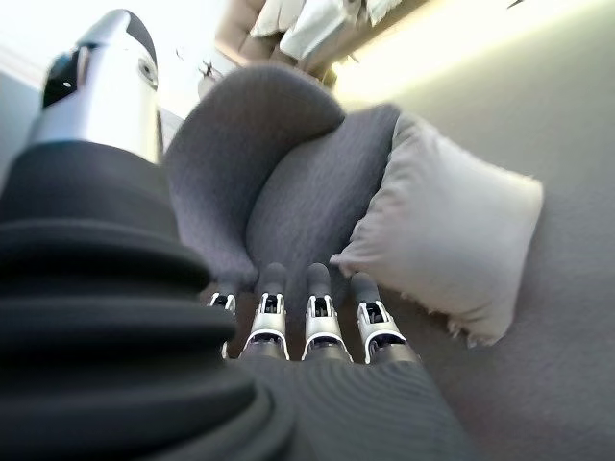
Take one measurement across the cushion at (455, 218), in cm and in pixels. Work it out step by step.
Actual span: about 33.1 cm
Edges: (414, 297), (485, 163)
Apparent span = sqrt((485 - 414)^2 + (297 - 163)^2) = 152 px
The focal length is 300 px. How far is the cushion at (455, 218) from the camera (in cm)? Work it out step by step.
Distance from the camera = focal length * actual span / apparent span = 300 * 33.1 / 152 = 65.3 cm
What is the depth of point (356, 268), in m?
0.674
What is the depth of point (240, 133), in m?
1.068
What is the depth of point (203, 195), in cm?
108.6
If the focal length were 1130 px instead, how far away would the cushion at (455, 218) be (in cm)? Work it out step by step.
Distance from the camera = focal length * actual span / apparent span = 1130 * 33.1 / 152 = 246.1 cm
